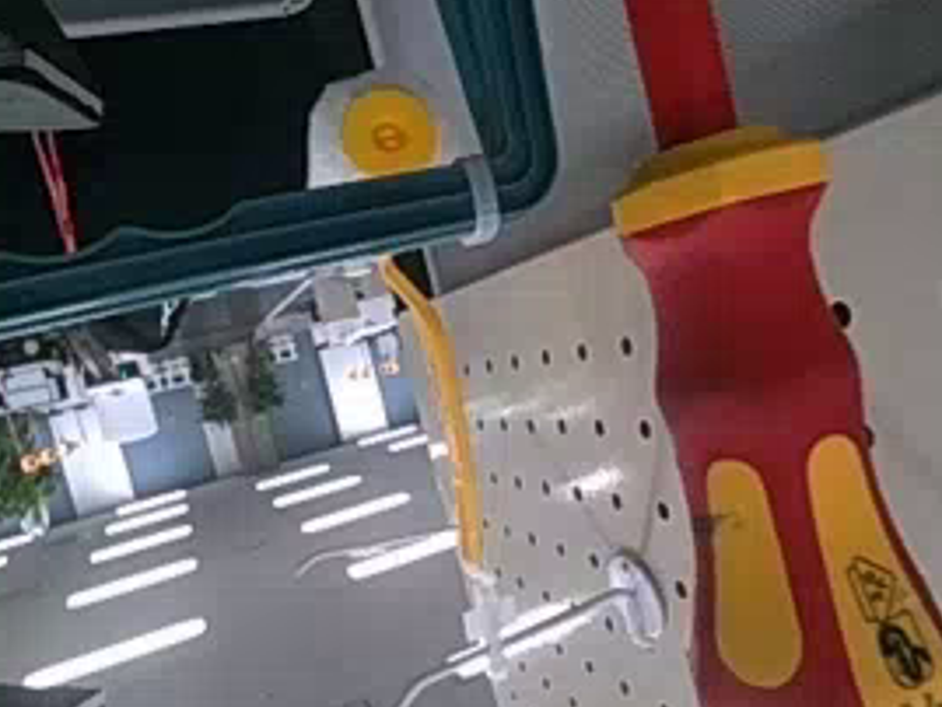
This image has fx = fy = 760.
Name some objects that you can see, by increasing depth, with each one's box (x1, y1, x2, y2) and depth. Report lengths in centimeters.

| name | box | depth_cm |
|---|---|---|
| yellow plastic strip | [707, 462, 802, 690] | 8.5 |
| yellow round button | [343, 88, 441, 178] | 21.0 |
| yellow plastic strip | [382, 259, 483, 570] | 25.9 |
| ceiling light | [67, 560, 200, 609] | 435.9 |
| green plant | [245, 343, 284, 413] | 547.1 |

